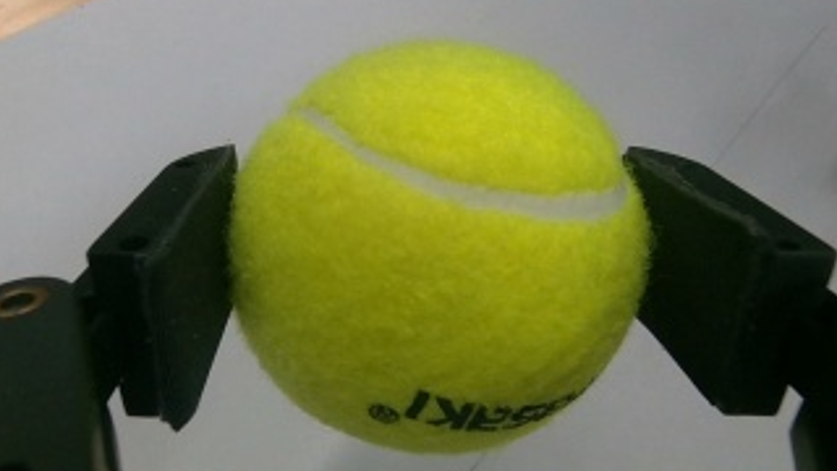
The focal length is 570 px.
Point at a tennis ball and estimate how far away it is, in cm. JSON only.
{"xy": [440, 234], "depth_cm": 7.8}
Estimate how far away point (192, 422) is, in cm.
19.7
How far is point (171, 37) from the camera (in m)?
0.295
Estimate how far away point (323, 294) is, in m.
0.083
